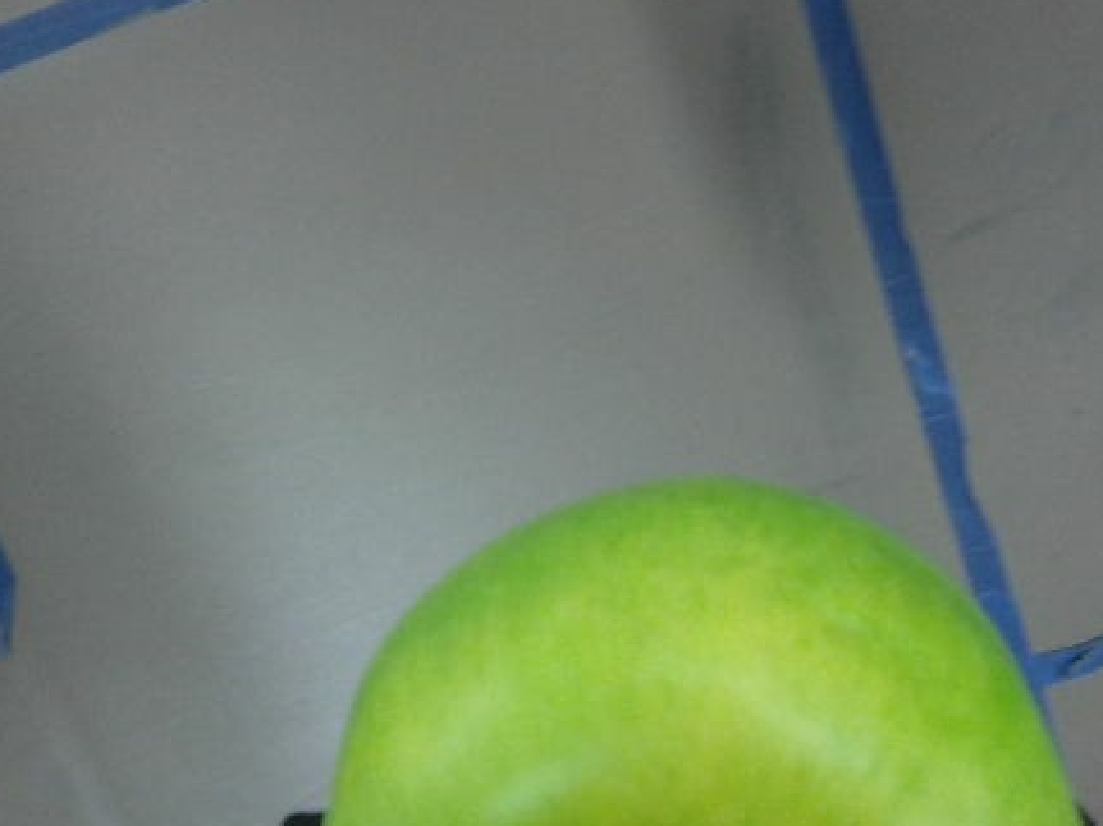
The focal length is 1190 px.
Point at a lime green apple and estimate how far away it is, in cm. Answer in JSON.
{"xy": [697, 758], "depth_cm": 10.2}
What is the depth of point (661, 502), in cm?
12.7
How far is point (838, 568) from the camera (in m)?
0.116
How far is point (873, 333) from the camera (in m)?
0.297
